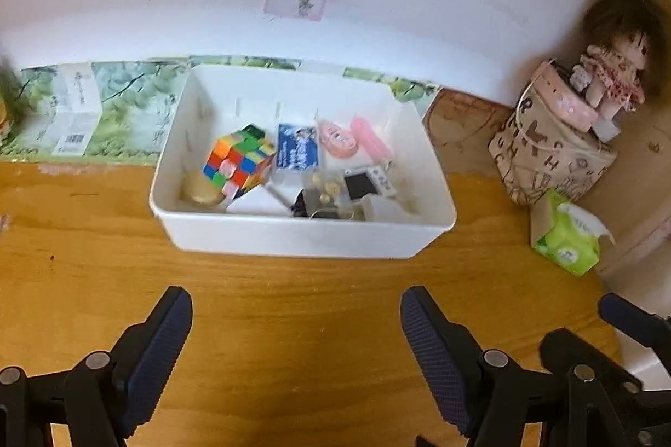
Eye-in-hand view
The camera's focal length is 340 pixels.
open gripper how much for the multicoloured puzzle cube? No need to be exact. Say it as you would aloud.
Eighty-two millimetres
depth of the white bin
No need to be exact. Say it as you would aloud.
Four hundred sixty-five millimetres
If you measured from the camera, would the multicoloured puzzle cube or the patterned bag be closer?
The multicoloured puzzle cube
